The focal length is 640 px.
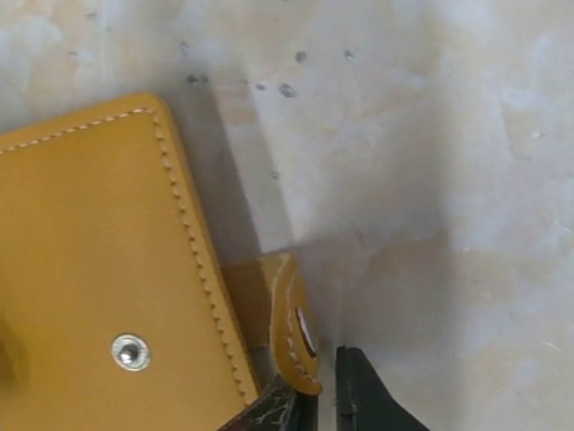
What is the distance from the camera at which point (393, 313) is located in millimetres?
144

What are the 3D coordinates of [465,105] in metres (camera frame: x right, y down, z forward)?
(0.037, -0.022, 0.131)

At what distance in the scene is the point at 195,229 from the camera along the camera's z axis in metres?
0.144

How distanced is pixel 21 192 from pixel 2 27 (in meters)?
0.038

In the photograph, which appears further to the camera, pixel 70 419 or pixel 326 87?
pixel 70 419

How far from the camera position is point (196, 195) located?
0.480 feet

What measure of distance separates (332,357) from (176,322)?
38mm

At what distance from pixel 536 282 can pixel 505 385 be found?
2.6 centimetres

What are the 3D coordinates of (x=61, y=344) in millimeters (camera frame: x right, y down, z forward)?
(-54, 31, 156)

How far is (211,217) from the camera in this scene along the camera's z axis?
0.151 metres

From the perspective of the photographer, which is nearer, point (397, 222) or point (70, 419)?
point (397, 222)

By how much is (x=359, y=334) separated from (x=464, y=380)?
0.087 ft

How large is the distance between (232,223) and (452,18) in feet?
0.213

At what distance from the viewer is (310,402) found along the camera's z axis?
0.131 m

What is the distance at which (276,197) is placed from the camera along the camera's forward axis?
5.74 inches

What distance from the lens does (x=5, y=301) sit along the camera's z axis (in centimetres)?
15.7

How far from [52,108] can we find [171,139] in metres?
0.034

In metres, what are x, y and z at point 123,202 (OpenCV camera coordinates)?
(-0.036, -0.002, 0.146)

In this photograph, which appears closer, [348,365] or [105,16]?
[348,365]

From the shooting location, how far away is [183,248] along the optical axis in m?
0.145

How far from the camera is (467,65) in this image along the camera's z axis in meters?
0.129
